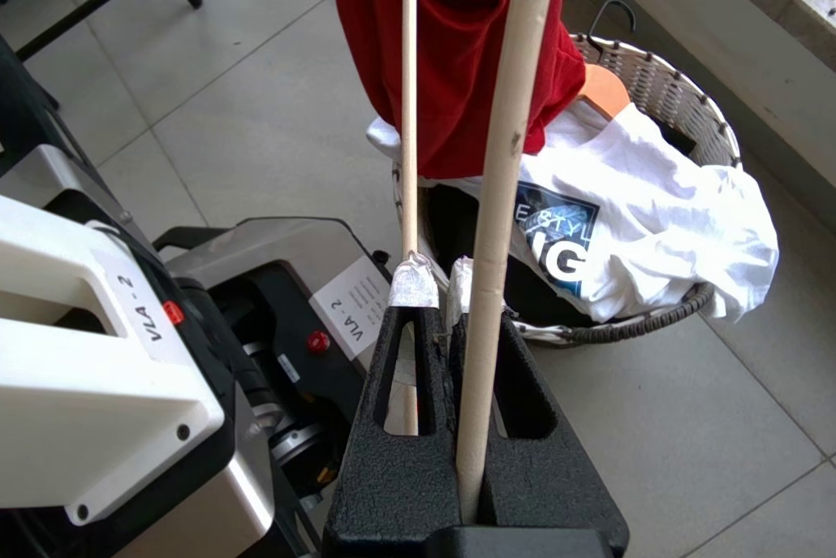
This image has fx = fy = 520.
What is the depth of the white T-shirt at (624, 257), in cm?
54.5
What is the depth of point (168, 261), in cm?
81.6
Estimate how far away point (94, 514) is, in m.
0.365
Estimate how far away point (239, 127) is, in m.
1.099
